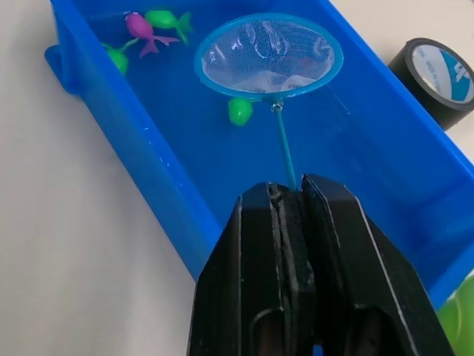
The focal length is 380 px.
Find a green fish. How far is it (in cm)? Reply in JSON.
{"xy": [238, 111], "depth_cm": 25.1}
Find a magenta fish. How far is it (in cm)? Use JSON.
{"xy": [141, 29], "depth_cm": 25.7}
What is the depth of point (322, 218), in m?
0.069
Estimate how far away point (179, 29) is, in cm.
27.9
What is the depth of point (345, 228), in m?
0.066
